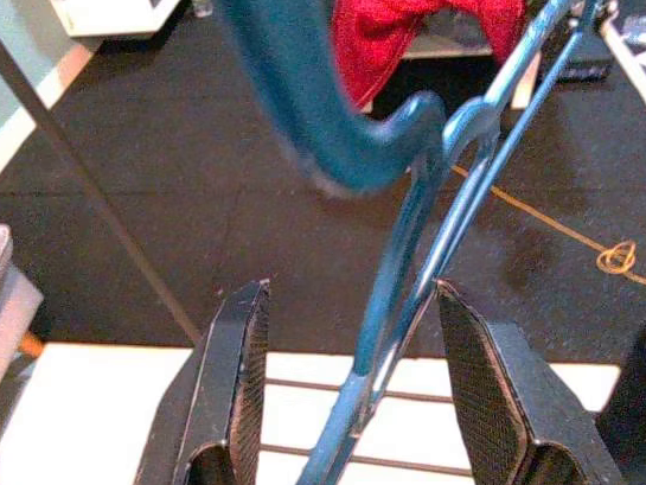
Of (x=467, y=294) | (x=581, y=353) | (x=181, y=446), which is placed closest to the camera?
(x=181, y=446)

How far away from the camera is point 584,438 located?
0.068 meters

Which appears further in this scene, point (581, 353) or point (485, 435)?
point (581, 353)

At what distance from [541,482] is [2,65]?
48.5 centimetres

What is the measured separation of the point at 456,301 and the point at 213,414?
0.174 feet

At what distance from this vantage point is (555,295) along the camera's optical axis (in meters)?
0.988

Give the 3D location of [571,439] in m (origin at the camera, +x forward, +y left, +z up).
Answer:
(0.068, -0.035, -0.027)

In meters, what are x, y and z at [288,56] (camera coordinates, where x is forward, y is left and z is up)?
(0.072, 0.005, 0.028)

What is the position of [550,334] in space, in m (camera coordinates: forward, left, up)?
(0.935, -0.440, -0.178)

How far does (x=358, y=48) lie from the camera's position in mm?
1069

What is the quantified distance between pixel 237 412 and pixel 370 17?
107.8 centimetres

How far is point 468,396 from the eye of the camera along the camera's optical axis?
0.089 m

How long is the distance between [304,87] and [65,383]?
1063 mm

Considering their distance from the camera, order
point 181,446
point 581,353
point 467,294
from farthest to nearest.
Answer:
point 581,353 → point 467,294 → point 181,446

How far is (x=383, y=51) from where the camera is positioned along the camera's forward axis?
1063 mm

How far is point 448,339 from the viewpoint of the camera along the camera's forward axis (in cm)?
10.1

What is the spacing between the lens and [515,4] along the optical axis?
38.62 inches

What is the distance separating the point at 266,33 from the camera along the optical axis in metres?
0.070

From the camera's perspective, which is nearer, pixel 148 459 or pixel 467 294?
pixel 148 459

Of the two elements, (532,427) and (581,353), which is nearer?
(532,427)

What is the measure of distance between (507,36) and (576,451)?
112.1 centimetres

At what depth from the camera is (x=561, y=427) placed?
69 mm
